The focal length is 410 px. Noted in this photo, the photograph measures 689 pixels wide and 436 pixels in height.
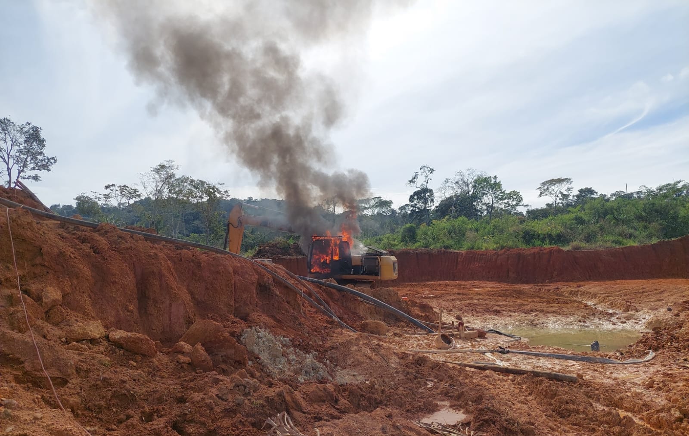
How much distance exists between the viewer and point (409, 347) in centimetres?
910

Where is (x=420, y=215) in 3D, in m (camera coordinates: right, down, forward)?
(8.25, -0.31, 44.25)

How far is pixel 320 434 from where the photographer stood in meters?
4.07

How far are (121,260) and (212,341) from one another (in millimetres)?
1788

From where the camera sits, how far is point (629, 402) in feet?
19.3

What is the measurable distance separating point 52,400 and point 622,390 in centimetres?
764

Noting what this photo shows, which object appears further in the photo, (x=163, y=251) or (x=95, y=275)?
(x=163, y=251)

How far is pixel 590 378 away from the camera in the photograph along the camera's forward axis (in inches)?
283

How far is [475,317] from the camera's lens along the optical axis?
14961 millimetres

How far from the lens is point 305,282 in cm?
1038

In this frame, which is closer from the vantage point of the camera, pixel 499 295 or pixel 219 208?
pixel 499 295

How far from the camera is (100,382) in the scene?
3865mm

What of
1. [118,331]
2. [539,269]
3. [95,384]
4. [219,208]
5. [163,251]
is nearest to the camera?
[95,384]

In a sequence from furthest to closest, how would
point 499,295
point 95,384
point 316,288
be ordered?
1. point 499,295
2. point 316,288
3. point 95,384

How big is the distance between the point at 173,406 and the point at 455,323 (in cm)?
1118

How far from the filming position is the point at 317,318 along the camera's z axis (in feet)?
29.8

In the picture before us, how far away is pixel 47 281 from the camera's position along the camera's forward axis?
15.1 ft

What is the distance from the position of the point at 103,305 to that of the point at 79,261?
2.09ft

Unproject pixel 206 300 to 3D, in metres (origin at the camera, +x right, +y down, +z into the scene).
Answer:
(-2.35, 1.42, 6.93)

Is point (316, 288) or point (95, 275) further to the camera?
point (316, 288)

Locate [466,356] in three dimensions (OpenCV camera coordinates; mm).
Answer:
(2569, 2904, 8531)

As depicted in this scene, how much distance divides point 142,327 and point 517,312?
13.7 meters

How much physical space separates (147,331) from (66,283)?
1.32 m
